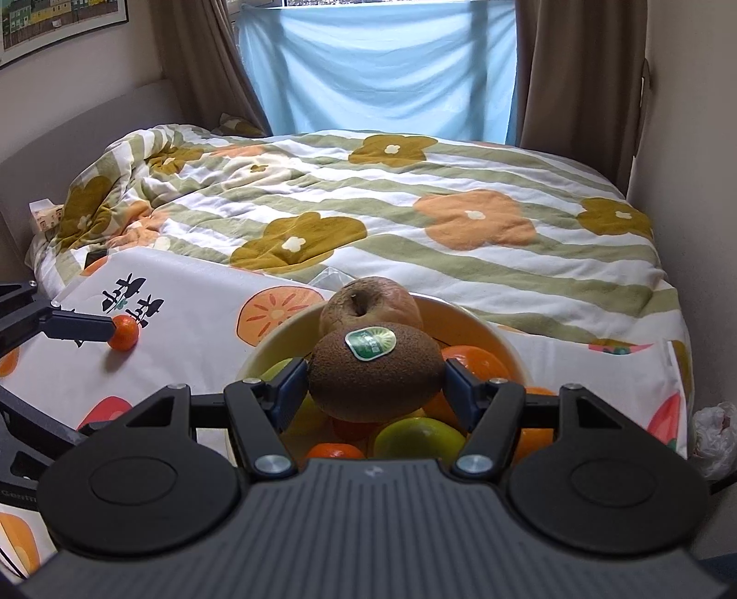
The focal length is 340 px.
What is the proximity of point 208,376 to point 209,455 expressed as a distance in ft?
0.779

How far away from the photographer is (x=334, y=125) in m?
1.520

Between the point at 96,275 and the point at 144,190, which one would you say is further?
the point at 144,190

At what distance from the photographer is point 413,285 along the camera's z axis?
601 mm

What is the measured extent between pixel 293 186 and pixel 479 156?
1.923 ft

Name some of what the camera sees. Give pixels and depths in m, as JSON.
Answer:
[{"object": "kiwi", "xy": [374, 380], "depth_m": 0.120}]

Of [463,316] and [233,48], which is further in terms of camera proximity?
[233,48]

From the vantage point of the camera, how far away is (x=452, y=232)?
0.718 metres

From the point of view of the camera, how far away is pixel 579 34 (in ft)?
2.593

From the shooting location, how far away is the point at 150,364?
0.273 metres

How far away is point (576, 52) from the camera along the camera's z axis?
84.2cm

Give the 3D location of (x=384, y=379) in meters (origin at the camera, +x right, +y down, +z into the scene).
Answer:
(0.005, 0.034, 0.120)

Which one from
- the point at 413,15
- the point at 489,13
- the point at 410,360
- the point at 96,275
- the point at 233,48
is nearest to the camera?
the point at 410,360

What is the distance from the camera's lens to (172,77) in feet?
4.442

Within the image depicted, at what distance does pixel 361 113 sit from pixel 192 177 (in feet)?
2.675

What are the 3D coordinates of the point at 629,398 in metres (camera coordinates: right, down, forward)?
(0.206, 0.091, 0.206)

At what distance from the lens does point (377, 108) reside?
141.7 centimetres

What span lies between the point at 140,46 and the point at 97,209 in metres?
1.034
